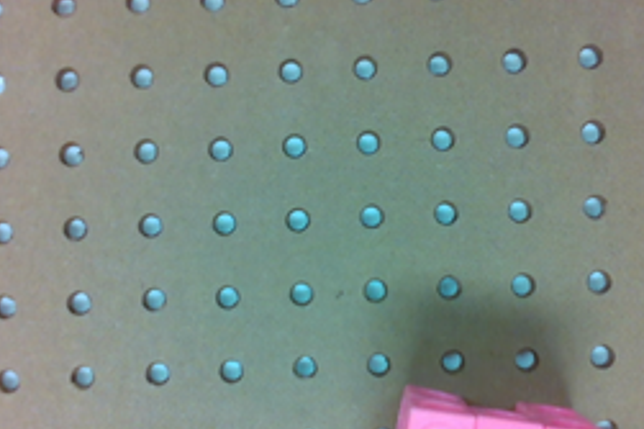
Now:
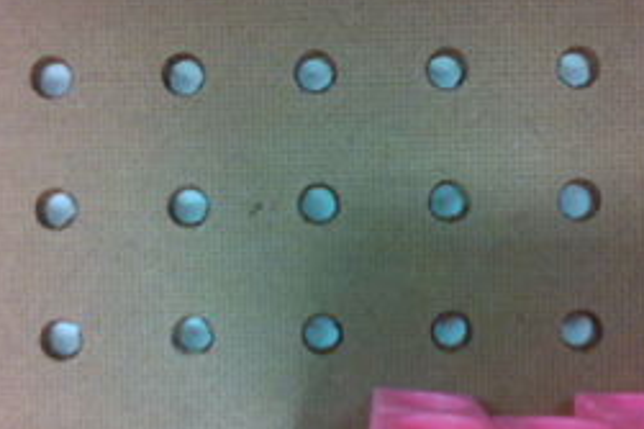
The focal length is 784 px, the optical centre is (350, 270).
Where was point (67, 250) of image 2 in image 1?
[234, 320]
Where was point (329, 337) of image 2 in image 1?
[383, 366]
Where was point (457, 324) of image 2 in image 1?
[456, 358]
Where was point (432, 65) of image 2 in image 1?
[438, 209]
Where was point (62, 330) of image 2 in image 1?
[230, 365]
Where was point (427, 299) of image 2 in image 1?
[438, 343]
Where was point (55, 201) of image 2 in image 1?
[225, 291]
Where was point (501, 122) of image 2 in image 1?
[478, 242]
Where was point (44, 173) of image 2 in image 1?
[221, 277]
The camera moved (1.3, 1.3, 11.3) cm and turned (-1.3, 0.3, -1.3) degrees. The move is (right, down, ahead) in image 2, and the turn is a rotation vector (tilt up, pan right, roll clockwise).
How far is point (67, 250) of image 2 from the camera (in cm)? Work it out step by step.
Same point in image 1: (234, 320)
Lens distortion: small
Without the rotation = (234, 320) rotated by (1.3, -0.3, 1.3) degrees = (229, 300)
Shift in x = 229 − 67 = 162 px
Pixels from centre = 229 − 350 = -121 px
Depth = (focal length × move right − pixels from centre × move ahead) / shift = (784 × 1.3 − (-121) × 11.3) / 162 = (1019.2 − (-1367.3)) / 162 = 2386.5 / 162 = 14.7 cm
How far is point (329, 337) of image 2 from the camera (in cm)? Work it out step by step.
Same point in image 1: (383, 366)
Lens distortion: small
Without the rotation = (383, 366) rotated by (1.3, -0.3, 1.3) degrees = (377, 349)
Shift in x = 377 − 329 = 48 px
Pixels from centre = 377 − 350 = 27 px
Depth = (focal length × move right − pixels from centre × move ahead) / shift = (784 × 1.3 − 27 × 11.3) / 48 = (1019.2 − 305.1) / 48 = 714.1 / 48 = 14.9 cm
